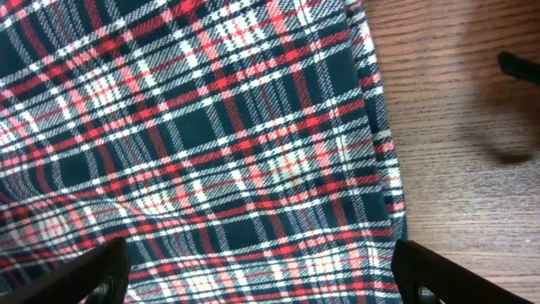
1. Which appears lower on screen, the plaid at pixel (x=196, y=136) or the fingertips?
the fingertips
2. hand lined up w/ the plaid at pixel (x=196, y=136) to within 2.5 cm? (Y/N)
N
